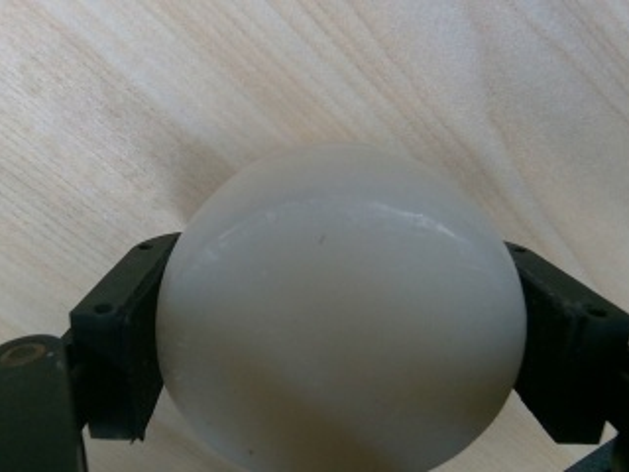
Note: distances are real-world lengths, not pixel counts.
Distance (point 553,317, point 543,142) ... 5.8 cm
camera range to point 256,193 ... 6.7 cm
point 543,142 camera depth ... 11.4 cm
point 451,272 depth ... 6.9 cm
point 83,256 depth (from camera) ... 11.8 cm
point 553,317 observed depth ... 7.4 cm
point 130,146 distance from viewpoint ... 10.8 cm
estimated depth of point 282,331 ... 7.0 cm
